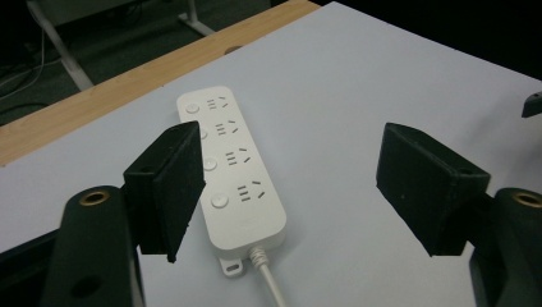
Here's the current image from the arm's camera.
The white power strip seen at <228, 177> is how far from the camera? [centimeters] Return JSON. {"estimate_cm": 26.2}
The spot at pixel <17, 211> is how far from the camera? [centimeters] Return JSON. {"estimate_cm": 27.3}
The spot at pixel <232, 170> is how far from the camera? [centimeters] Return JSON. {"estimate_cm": 26.6}
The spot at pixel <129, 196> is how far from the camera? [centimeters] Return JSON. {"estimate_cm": 7.4}
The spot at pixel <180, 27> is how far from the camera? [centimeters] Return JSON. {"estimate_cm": 185.1}
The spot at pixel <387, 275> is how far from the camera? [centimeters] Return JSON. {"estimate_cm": 23.5}
